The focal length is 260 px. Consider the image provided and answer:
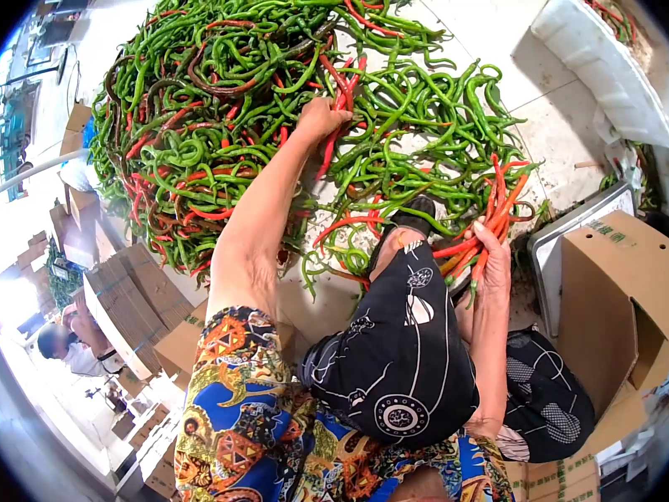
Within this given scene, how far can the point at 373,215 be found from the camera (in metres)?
0.561

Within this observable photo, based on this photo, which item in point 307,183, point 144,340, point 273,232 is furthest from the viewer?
point 144,340

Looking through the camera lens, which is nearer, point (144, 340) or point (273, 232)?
point (273, 232)

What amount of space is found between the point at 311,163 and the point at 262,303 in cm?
40.6

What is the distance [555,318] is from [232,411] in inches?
25.22

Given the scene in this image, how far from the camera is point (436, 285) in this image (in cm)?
26.8

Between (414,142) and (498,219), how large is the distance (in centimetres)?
23.9

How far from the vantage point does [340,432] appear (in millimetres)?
197

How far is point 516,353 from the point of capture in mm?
328

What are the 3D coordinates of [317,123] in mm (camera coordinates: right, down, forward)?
(-27, -197, 362)

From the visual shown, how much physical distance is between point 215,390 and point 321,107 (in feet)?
1.366

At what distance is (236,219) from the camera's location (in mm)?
299

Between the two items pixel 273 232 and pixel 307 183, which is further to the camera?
pixel 307 183

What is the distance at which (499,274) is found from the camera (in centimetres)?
31.4

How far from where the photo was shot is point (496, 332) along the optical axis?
12.33 inches

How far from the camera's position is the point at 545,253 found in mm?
379

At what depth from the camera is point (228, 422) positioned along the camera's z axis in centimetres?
14.7

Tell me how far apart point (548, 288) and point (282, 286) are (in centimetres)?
69.1

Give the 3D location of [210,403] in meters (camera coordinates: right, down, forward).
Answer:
(-0.097, 0.118, 0.157)

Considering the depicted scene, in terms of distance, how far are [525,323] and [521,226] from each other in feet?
0.911

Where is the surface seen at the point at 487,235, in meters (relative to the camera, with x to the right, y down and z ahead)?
(0.225, -0.023, 0.330)

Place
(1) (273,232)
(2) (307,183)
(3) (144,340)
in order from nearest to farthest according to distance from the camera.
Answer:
(1) (273,232) → (2) (307,183) → (3) (144,340)
